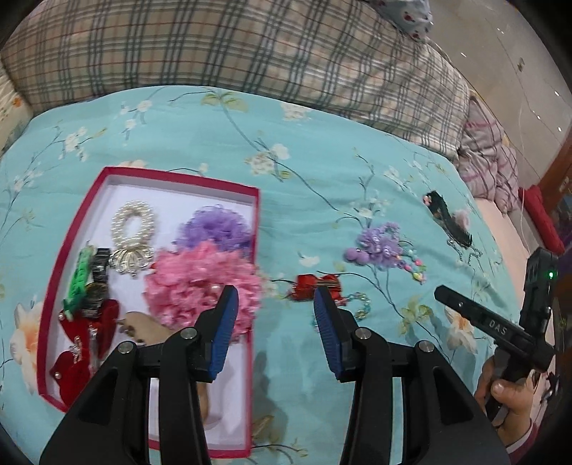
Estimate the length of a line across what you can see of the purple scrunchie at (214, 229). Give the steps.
Actual size ≈ 7.1 cm
Edge pixels: (180, 225), (250, 232)
Size in pixels = √((250 − 180)² + (232 − 225)²) = 70 px
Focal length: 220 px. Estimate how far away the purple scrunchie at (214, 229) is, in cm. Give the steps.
Depth = focal length × actual size / size in pixels = 220 × 7.1 / 70 = 22.3 cm
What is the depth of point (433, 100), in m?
0.438
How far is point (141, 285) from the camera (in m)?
0.186
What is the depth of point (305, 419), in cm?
15.5
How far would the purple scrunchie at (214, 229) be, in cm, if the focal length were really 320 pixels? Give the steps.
Depth = focal length × actual size / size in pixels = 320 × 7.1 / 70 = 32.5 cm
